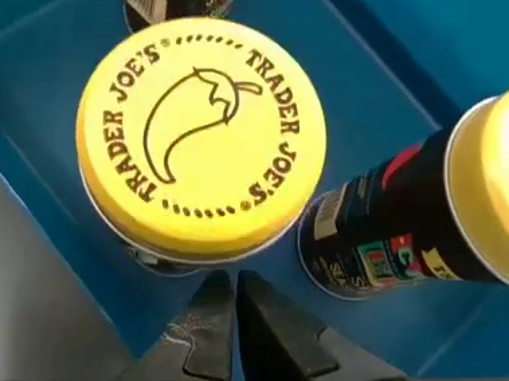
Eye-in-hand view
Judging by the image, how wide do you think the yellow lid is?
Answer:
approx. 4.8 centimeters
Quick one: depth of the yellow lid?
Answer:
approx. 7.9 centimeters
